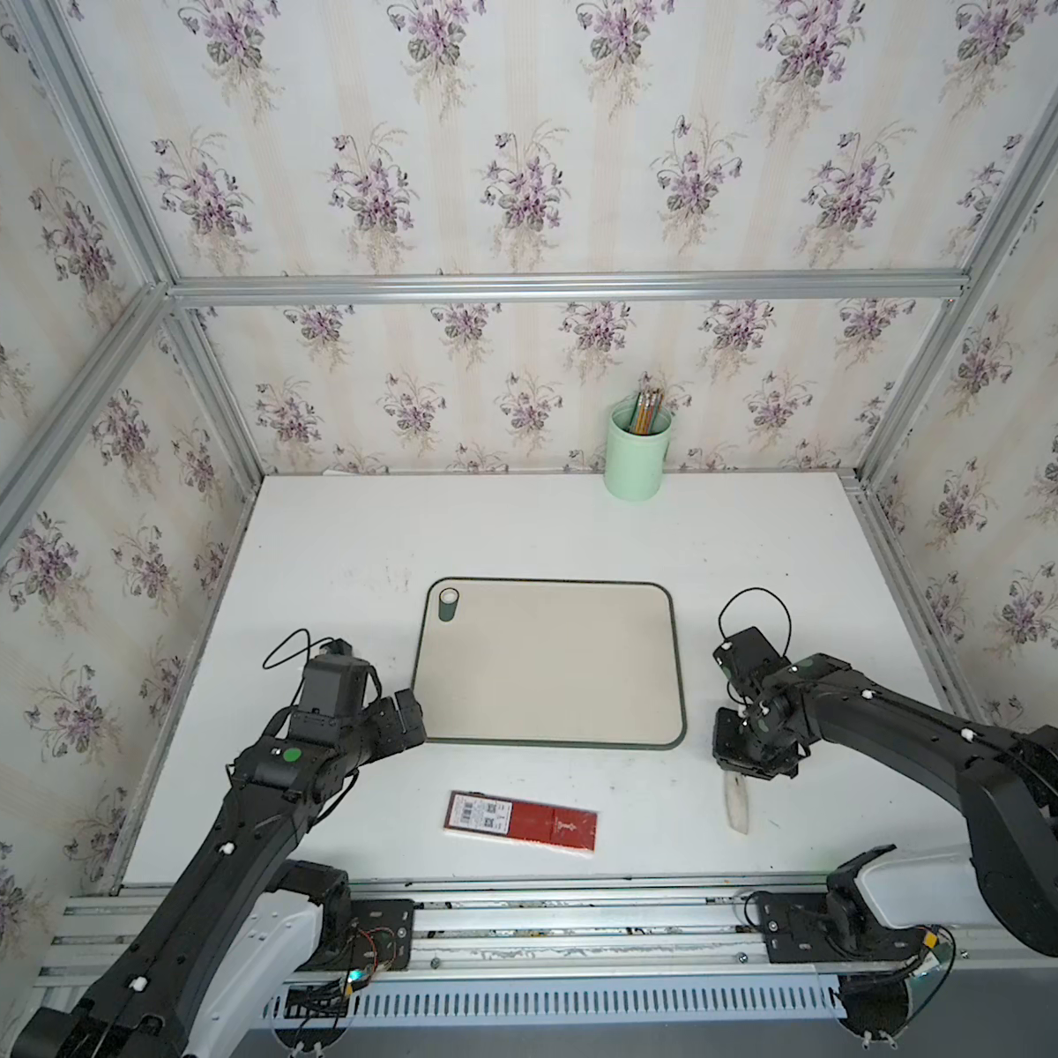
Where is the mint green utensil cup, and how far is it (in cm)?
(635, 462), 114.0 cm
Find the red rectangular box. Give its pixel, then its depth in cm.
(551, 824), 81.2 cm
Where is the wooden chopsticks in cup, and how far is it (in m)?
(647, 403), 1.106 m
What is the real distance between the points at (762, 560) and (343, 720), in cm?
75.5
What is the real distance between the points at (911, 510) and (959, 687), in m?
0.325
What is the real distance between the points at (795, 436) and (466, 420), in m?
0.623
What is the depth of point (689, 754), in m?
0.892
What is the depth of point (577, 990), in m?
0.715
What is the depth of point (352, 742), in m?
0.674
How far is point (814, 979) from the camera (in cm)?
72.2
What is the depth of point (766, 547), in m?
1.127
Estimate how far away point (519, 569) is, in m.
1.091
